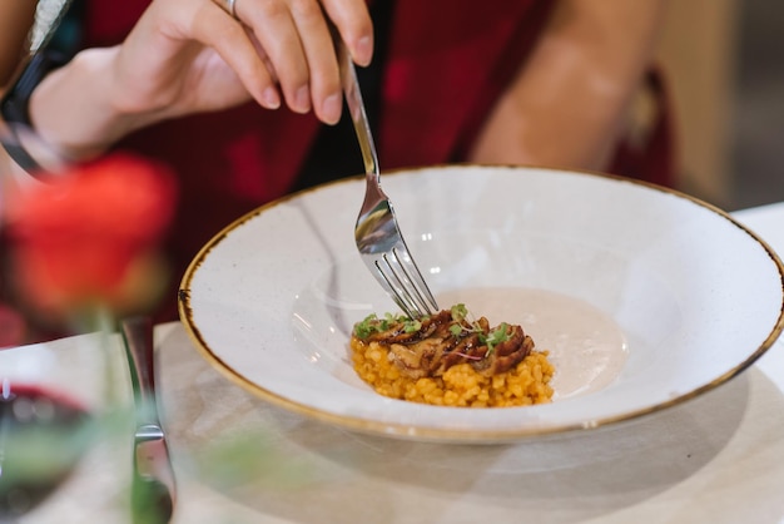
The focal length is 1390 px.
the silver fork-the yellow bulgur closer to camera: the yellow bulgur
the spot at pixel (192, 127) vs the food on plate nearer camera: the food on plate
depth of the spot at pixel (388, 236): 671 millimeters
